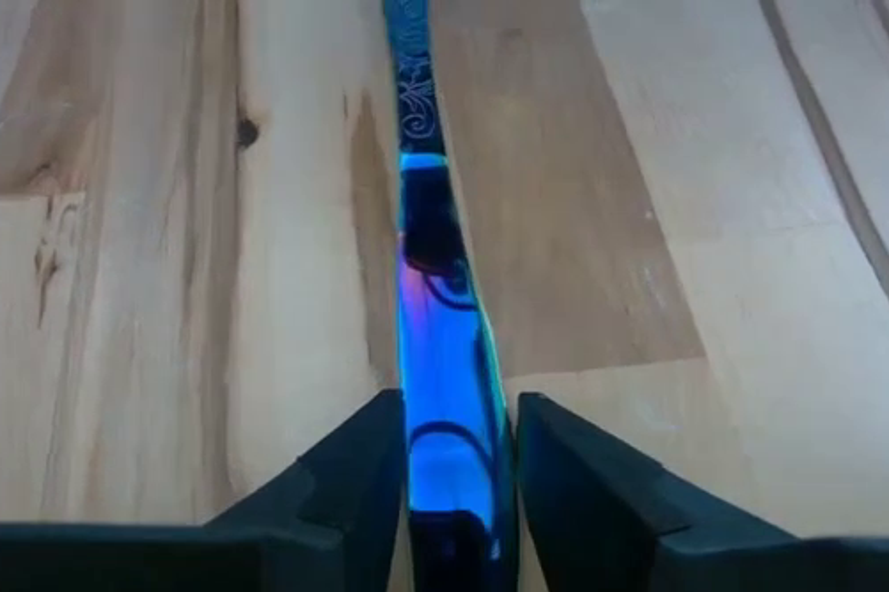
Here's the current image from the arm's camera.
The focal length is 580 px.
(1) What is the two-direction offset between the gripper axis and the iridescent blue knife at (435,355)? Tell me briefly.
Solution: Adjust 4 millimeters left and 13 millimeters up.
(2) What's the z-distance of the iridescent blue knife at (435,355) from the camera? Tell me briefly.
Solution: Looks like 108 millimeters.
